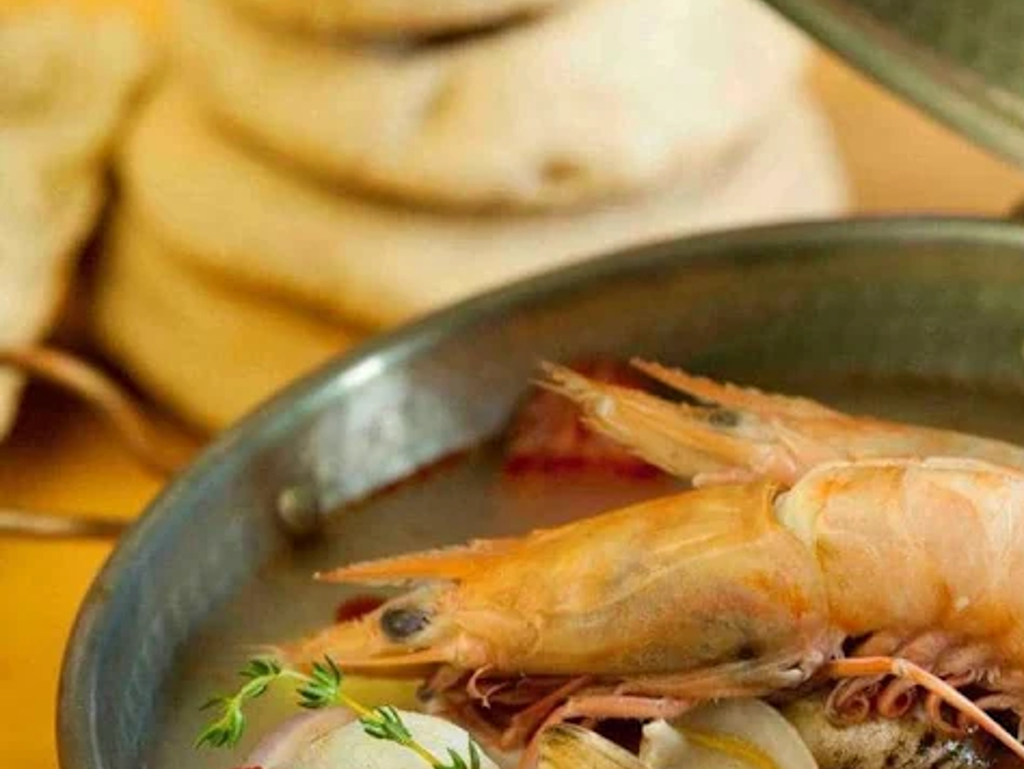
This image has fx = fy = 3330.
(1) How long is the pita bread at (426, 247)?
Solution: 131 mm.
